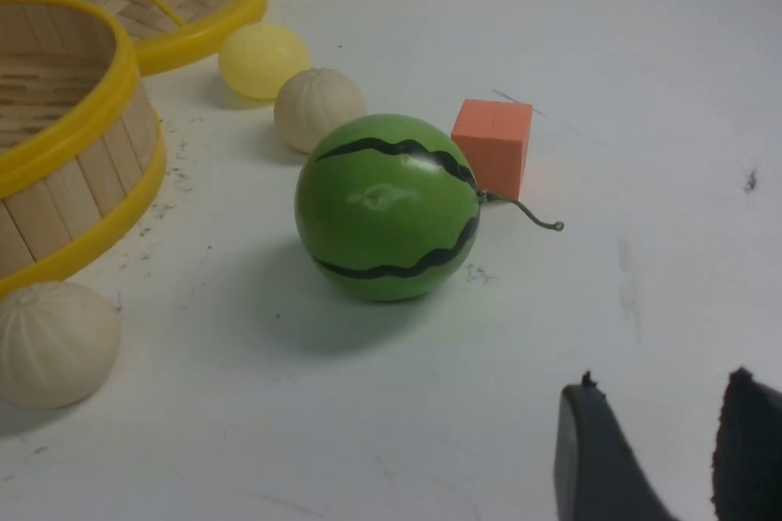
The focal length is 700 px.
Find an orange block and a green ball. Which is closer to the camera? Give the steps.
Orange block: pixel (490, 134), depth ≈ 31.7 cm
Green ball: pixel (388, 200), depth ≈ 24.7 cm
Comparison: 24.7 < 31.7
Closer: green ball
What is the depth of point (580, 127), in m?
0.38
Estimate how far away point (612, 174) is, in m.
0.35
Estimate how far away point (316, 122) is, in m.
0.36
